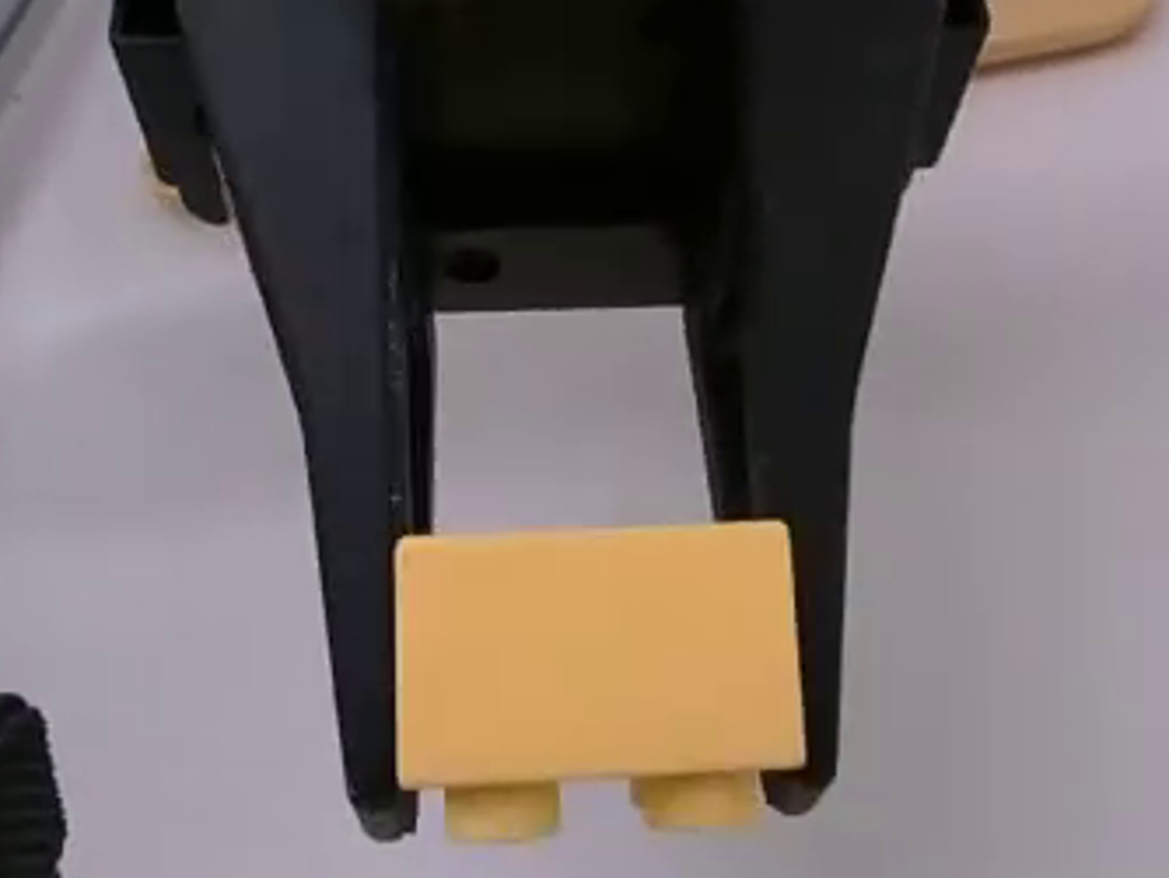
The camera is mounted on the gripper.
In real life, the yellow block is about 3.2 cm long.
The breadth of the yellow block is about 1.9 cm.
